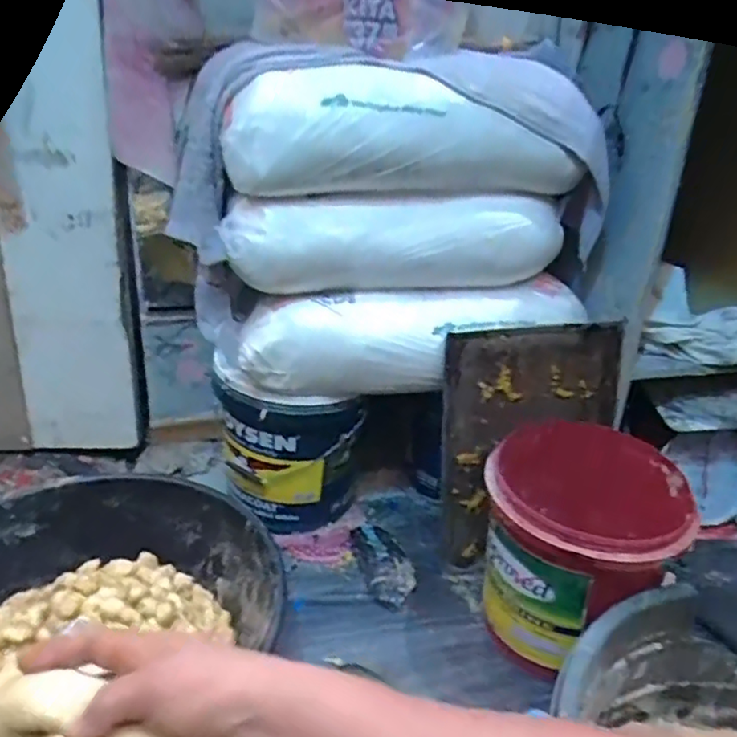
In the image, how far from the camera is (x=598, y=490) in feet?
3.338

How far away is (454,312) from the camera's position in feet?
3.307

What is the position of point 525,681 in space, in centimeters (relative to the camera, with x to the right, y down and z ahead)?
(23.9, 47.6, 94.3)

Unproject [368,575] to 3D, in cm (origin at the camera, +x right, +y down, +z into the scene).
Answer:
(-0.1, 36.9, 110.5)

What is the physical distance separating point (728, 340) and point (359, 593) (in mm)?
781

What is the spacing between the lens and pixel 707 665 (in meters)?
0.856

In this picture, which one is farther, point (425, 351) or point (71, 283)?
point (71, 283)

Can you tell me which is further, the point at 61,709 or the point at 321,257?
the point at 321,257

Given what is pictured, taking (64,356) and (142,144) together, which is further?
(64,356)

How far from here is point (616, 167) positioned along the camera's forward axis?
1.128 m

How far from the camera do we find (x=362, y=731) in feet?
1.049

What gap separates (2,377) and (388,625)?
2.997 ft

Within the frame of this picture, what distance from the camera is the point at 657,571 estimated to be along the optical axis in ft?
2.559

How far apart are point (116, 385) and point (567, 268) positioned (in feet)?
3.096

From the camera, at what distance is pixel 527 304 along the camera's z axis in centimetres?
101.0

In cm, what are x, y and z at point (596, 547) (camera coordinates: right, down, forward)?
(28.9, 22.8, 78.7)

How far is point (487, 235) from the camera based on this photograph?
0.988 metres

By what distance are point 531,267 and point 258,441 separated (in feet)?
1.851

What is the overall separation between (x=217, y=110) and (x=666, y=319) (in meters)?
0.819

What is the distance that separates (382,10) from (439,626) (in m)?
0.955

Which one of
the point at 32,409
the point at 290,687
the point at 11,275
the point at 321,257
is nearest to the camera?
the point at 290,687

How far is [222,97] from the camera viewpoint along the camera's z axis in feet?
2.911

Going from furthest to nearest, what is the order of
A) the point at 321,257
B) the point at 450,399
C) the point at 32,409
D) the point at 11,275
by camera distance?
1. the point at 32,409
2. the point at 11,275
3. the point at 450,399
4. the point at 321,257
